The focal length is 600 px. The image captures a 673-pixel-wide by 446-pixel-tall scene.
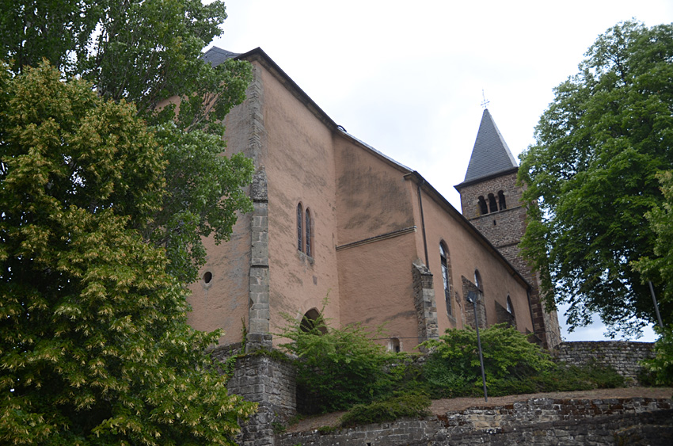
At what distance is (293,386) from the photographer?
1759 cm

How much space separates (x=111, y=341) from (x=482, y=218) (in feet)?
118

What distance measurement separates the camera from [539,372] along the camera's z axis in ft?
58.0

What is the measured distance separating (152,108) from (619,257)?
17318 mm

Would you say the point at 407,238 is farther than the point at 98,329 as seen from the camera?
Yes

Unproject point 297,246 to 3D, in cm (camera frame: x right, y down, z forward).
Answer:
(-139, 84, 2133)

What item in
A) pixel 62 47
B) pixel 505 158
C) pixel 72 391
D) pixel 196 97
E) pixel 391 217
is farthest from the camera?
pixel 505 158

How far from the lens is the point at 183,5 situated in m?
14.3

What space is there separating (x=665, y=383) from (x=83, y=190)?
15.0 m

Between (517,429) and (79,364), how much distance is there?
982 centimetres

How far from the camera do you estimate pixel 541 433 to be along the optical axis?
13.7 meters

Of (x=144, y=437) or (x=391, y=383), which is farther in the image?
(x=391, y=383)

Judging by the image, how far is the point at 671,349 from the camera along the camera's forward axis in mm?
12938

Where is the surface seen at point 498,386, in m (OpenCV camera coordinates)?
(4.54, 4.60, 16.83)

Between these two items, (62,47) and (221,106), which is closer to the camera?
(62,47)

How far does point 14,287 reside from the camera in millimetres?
9109

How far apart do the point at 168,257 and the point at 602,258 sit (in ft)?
51.4

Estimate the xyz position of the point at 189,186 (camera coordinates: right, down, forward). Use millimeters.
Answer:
(-3404, -844, 13906)

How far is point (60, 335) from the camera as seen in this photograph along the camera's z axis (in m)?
9.09

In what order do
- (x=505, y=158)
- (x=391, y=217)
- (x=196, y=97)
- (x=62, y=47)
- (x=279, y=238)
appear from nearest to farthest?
(x=62, y=47) → (x=196, y=97) → (x=279, y=238) → (x=391, y=217) → (x=505, y=158)

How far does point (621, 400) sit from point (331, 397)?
7.71 metres

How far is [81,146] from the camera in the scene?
9930 millimetres

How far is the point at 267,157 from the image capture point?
20984 mm
